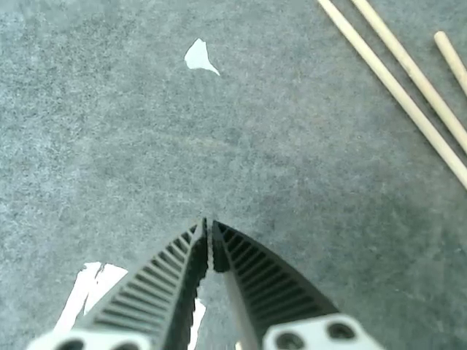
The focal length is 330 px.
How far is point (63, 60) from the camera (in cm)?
20.5
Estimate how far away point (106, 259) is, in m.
0.181
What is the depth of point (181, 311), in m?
0.089
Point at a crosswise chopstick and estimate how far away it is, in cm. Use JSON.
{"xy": [435, 138], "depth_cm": 18.0}
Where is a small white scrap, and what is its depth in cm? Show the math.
Location: (197, 58)
Endpoints: (188, 66), (208, 57)
Apparent size = sqrt((208 - 188)**2 + (66 - 57)**2) = 22 px
Physical size ~ 1.3 cm
Distance = focal length * physical size / apparent size = 330 * 1.3 / 22 = 19.5 cm
